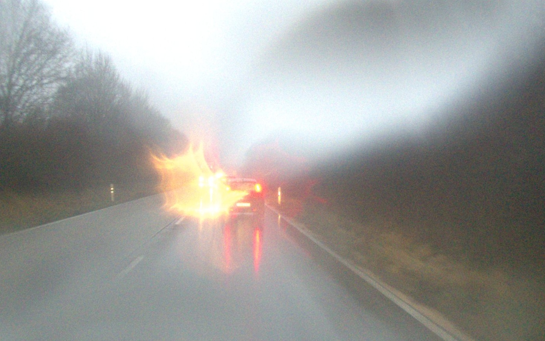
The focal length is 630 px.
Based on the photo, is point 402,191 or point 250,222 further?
point 402,191

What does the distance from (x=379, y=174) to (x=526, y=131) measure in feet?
50.0

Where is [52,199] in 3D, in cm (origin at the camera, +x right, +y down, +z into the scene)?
(-1139, 145, 3234)

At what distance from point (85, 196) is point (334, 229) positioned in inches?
1009

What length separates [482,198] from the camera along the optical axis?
17041mm

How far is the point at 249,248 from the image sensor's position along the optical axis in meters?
23.3

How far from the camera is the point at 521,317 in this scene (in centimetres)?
693

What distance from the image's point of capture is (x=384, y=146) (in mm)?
33597

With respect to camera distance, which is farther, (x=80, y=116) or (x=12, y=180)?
(x=80, y=116)

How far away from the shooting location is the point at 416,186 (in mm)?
23541

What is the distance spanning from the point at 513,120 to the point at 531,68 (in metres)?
1.52

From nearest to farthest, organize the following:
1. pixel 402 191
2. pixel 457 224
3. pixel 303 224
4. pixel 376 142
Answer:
1. pixel 457 224
2. pixel 303 224
3. pixel 402 191
4. pixel 376 142

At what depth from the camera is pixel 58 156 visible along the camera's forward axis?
35.3m

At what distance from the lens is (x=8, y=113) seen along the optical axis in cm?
2832

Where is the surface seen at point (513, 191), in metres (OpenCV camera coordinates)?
(5.52, 0.46, 14.74)

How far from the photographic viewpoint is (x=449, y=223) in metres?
21.1

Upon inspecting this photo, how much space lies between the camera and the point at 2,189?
2690 cm

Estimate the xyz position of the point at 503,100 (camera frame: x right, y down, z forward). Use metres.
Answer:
(6.47, -1.85, 18.01)

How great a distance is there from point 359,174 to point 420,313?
2346 centimetres

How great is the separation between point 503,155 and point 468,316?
11.6 m

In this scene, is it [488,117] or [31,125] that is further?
[31,125]

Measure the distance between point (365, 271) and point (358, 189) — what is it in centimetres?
2029

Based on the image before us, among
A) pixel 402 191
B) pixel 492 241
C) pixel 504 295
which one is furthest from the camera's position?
pixel 402 191
